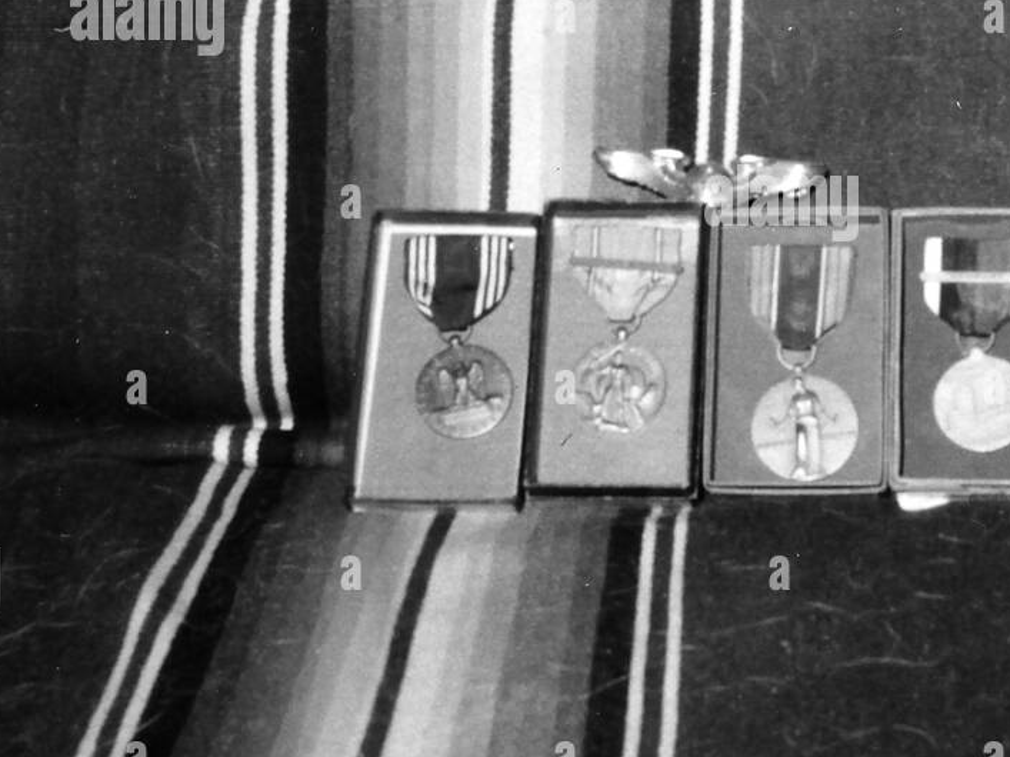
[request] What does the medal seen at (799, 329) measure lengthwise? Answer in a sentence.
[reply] It comes to about 74 mm.
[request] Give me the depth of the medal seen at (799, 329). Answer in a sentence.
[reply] The medal seen at (799, 329) sits about 664 mm away.
